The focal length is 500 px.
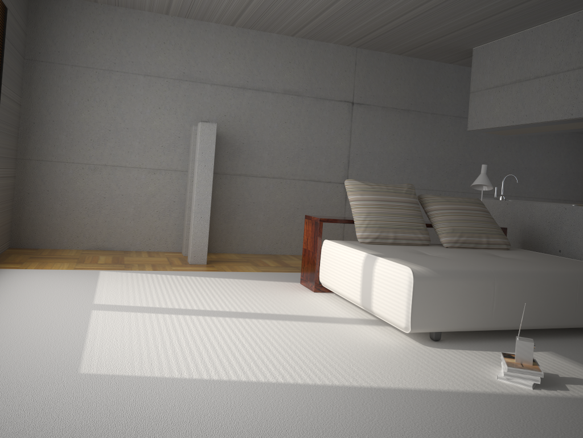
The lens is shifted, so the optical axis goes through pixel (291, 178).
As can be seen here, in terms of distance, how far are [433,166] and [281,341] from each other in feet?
17.9

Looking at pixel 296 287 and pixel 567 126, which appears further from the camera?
pixel 567 126

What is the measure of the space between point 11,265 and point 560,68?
20.6 feet

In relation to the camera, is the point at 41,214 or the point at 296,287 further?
the point at 41,214

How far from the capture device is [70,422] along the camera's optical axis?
2.03m

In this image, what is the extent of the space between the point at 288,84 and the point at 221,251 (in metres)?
2.55

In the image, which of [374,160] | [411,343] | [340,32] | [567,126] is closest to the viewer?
[411,343]

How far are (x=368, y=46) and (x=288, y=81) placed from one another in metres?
1.33

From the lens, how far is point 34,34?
619cm

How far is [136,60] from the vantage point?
21.6 ft

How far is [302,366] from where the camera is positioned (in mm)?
2855

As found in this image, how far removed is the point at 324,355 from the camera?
10.1 feet

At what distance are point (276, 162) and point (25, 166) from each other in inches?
127

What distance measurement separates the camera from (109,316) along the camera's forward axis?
3548mm

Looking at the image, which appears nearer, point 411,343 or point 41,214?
point 411,343

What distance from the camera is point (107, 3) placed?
642 cm

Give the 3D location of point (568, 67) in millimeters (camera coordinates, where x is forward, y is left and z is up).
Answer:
(5617, -3091, 1244)

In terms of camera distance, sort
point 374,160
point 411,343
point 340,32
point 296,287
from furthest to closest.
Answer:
1. point 374,160
2. point 340,32
3. point 296,287
4. point 411,343

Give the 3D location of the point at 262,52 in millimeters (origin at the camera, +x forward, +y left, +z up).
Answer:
(7123, 415, 1787)

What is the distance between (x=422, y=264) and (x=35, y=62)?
17.3 ft

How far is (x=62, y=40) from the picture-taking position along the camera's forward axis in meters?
6.29

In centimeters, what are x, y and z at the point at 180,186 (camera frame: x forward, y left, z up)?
(678, 150, -10)

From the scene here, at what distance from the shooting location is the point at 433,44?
7.16 m
